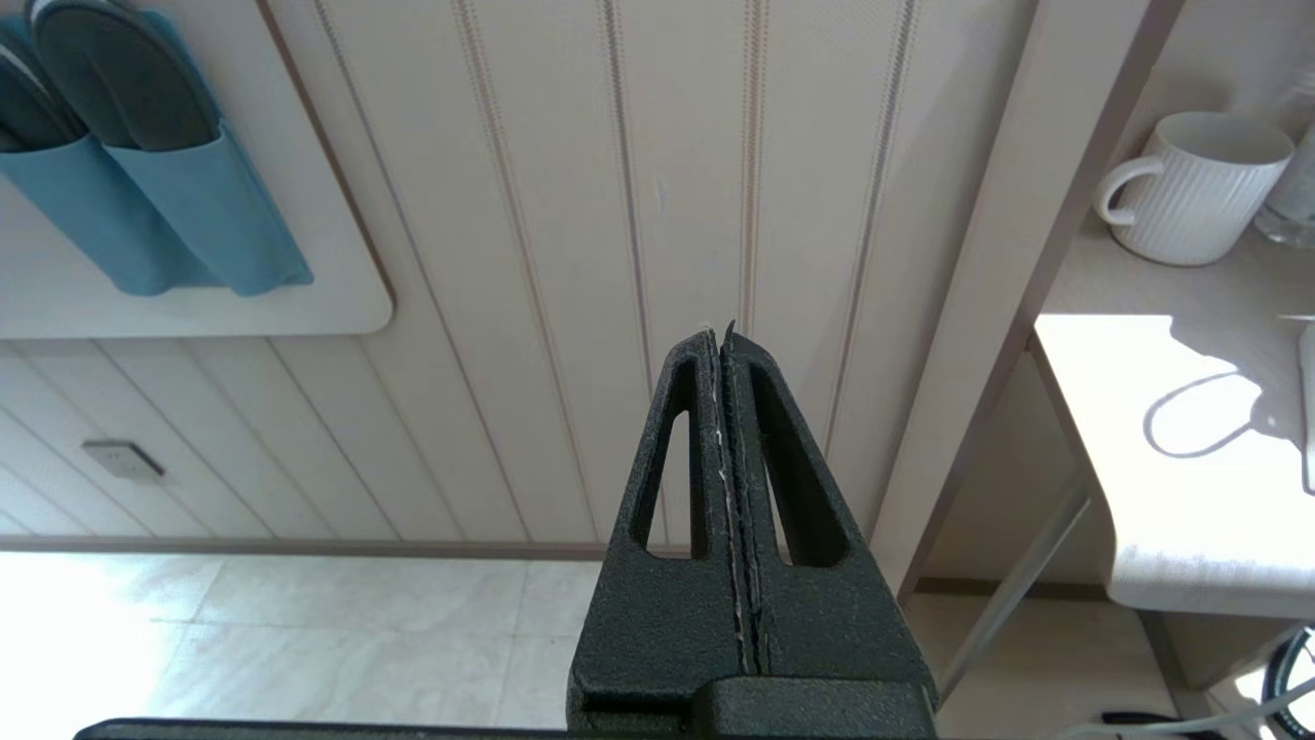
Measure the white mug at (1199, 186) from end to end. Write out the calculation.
True span ≈ 9.0 cm
Endpoints: (1145, 149), (1249, 221)
Span in the image = sqrt((1249 - 1145)^2 + (221 - 149)^2) = 126 px
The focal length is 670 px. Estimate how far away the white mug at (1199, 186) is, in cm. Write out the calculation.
Depth = focal length * true span / span in the image = 670 * 9.0 / 126 = 47.9 cm
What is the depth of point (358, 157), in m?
0.592
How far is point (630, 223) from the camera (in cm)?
63.3
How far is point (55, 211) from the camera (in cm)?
59.0
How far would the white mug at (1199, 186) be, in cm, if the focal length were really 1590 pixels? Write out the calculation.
Depth = focal length * true span / span in the image = 1590 * 9.0 / 126 = 113.6 cm
